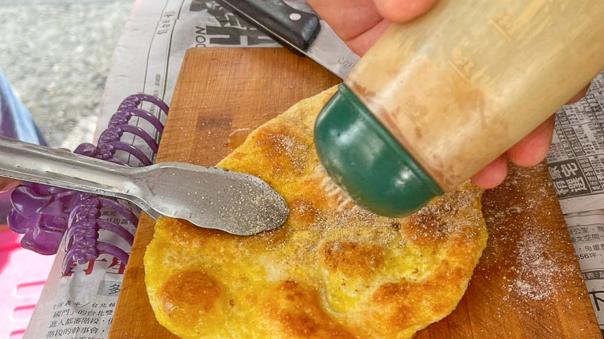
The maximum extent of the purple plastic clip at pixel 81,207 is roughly 10.9 centimeters.
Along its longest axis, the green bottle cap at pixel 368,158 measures 5.1 centimeters.
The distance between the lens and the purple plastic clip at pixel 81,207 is 41.9 centimeters.
